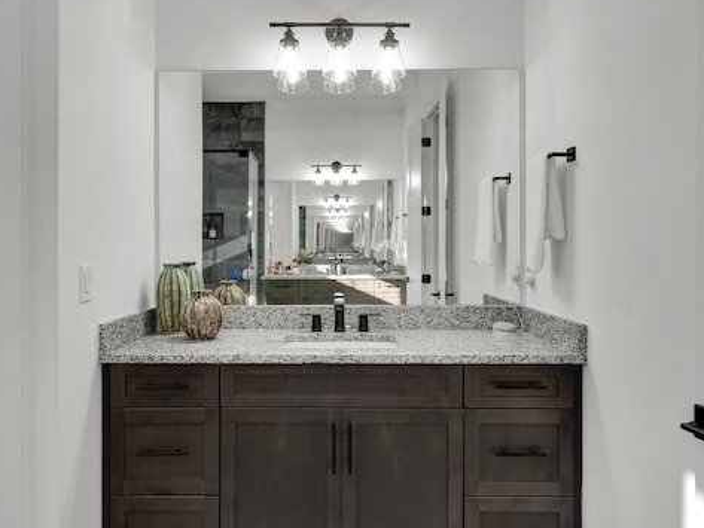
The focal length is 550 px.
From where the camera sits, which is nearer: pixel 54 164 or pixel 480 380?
pixel 54 164

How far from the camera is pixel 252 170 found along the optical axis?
8.33ft

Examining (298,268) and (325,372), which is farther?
(298,268)

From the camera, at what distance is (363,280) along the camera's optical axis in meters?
2.56

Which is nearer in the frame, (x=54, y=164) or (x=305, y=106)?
(x=54, y=164)

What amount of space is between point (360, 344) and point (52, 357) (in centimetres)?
117

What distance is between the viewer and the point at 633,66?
158cm

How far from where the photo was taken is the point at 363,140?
2.60 metres

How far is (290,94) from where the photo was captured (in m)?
2.50

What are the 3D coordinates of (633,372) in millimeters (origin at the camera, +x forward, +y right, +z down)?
(1625, 802, 310)

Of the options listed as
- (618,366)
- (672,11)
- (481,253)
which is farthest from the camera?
(481,253)

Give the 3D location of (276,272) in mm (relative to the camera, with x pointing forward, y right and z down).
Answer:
(2562, -358, 41)

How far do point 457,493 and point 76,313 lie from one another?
1.40 metres

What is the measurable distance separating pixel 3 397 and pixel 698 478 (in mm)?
1725

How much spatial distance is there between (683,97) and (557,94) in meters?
0.78

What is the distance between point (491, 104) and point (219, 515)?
1993mm

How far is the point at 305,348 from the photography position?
6.83 feet

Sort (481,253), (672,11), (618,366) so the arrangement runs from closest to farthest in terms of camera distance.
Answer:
(672,11) → (618,366) → (481,253)

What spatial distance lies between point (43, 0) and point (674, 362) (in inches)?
77.5

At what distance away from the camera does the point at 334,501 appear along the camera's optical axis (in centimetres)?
193

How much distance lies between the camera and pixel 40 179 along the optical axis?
153 centimetres

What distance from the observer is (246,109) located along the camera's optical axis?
98.6 inches

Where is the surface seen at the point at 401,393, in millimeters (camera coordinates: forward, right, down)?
(1942, 169, 450)
